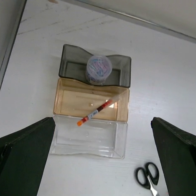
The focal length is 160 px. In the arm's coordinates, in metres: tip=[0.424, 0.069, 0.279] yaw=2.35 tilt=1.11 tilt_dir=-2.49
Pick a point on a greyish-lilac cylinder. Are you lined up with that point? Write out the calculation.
Greyish-lilac cylinder: at (98, 69)
Going straight down, the gripper lands at: (81, 130)
Gap right in the picture ~ 0.032 m
Gap up in the picture ~ 0.140 m
Picture right, in the arm's axes = (cos(yaw), sin(yaw)) = (cos(2.35), sin(2.35)) = (-0.703, 0.711)
Picture up, in the arm's axes = (-sin(yaw), cos(yaw)) = (-0.711, -0.703)
Move = gap right * picture right + gap up * picture up = 0.032 * (-0.703, 0.711) + 0.140 * (-0.711, -0.703) = (-0.122, -0.076) m
New position = tip + move = (0.424, 0.069) + (-0.122, -0.076) = (0.302, -0.007) m
Distance to move = sqrt((-0.122)**2 + (-0.076)**2) = 0.144 m
Lined up (within 0.02 m)? 0.144 >= 0.02, so no
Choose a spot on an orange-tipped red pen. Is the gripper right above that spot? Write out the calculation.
Orange-tipped red pen: at (98, 110)
Going straight down, the gripper lands at: (81, 130)
Gap right in the picture ~ 0.032 m
Gap up in the picture ~ 0.043 m
Picture right, in the arm's axes = (cos(yaw), sin(yaw)) = (cos(2.35), sin(2.35)) = (-0.703, 0.711)
Picture up, in the arm's axes = (-sin(yaw), cos(yaw)) = (-0.711, -0.703)
Move = gap right * picture right + gap up * picture up = 0.032 * (-0.703, 0.711) + 0.043 * (-0.711, -0.703) = (-0.053, -0.007) m
New position = tip + move = (0.424, 0.069) + (-0.053, -0.007) = (0.371, 0.062) m
Distance to move = sqrt((-0.053)**2 + (-0.007)**2) = 0.053 m
Lined up (within 0.02 m)? 0.053 >= 0.02, so no
